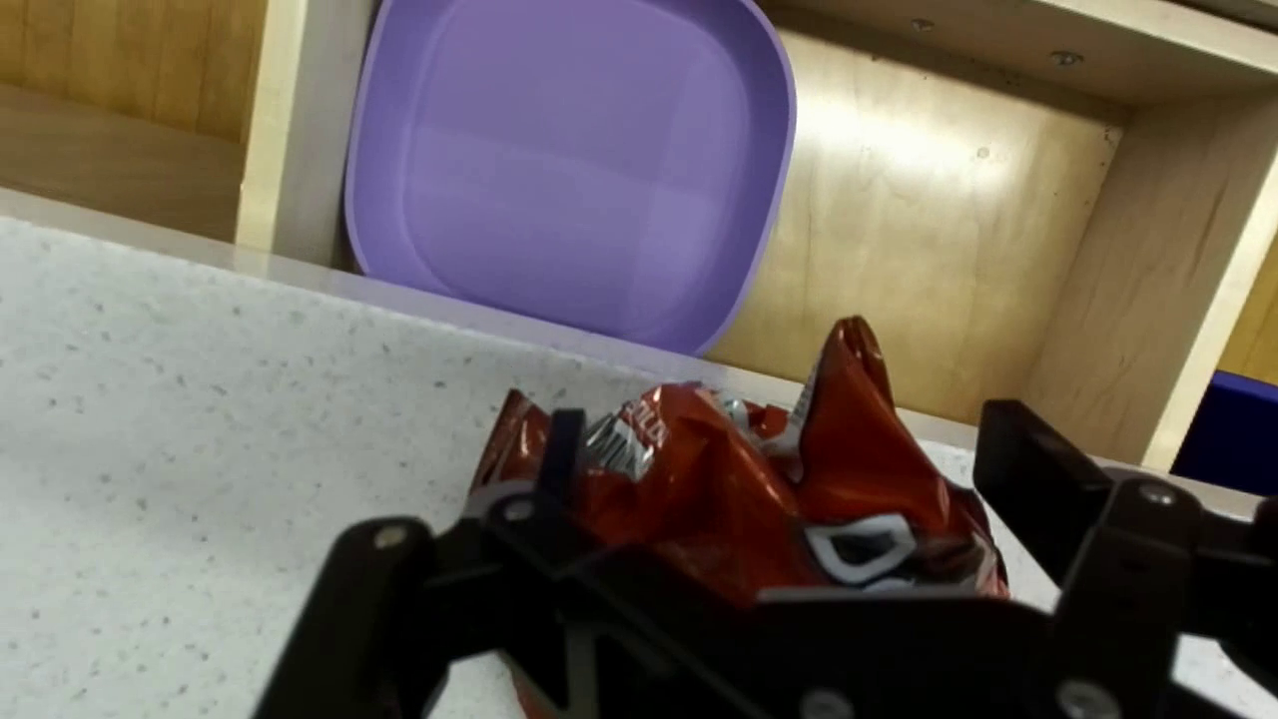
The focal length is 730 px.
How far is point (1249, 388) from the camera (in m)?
0.62
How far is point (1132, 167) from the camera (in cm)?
33.2
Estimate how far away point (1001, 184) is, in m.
0.35
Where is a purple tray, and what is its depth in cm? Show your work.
Location: (589, 150)
Edges: (357, 95), (780, 192)
Apparent span = √((780 − 357)² + (192 − 95)²) = 434 px
Real span ≈ 18.5 cm
Depth = focal length × real span ÷ apparent span = 730 × 18.5 ÷ 434 = 31.1 cm
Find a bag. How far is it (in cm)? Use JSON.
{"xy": [699, 478], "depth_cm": 15.9}
